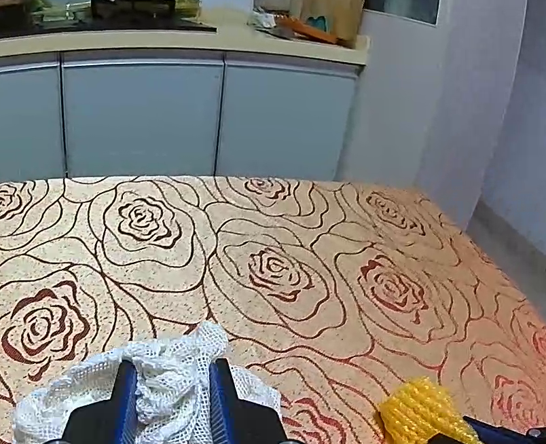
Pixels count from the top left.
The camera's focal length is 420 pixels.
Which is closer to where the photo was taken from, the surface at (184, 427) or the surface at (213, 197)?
The surface at (184, 427)
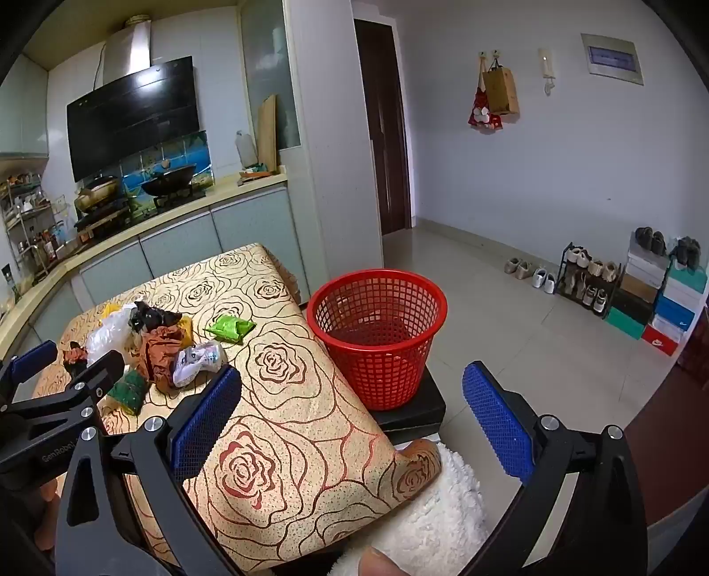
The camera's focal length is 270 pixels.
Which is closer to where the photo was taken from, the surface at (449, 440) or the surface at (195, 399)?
The surface at (195, 399)
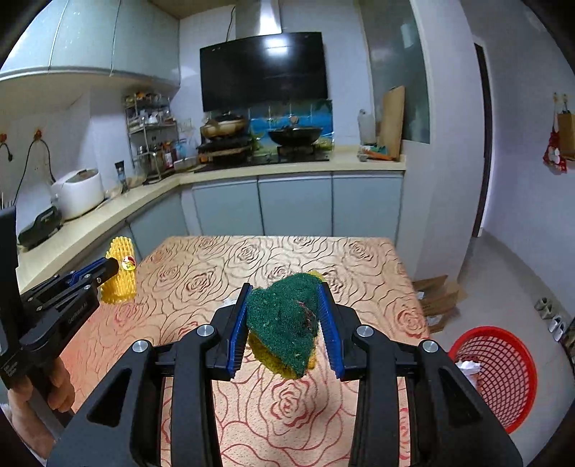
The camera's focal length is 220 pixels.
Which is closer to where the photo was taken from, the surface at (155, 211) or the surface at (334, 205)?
The surface at (155, 211)
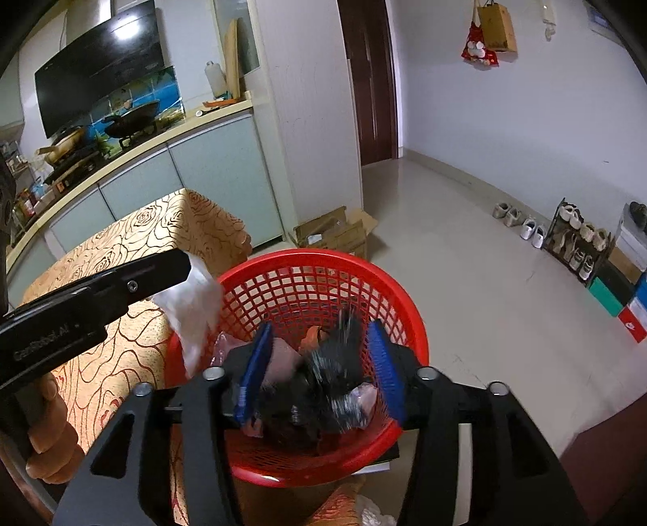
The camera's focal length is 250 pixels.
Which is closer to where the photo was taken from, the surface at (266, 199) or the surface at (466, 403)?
The surface at (466, 403)
